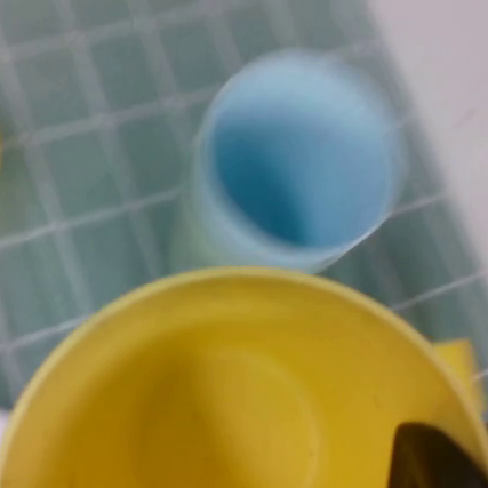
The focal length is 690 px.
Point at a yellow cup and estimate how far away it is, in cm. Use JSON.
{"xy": [224, 410], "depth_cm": 14.6}
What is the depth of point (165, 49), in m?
0.40
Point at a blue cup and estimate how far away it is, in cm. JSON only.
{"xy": [297, 168], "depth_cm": 29.9}
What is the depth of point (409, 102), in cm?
42.8
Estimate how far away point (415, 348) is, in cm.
10.8
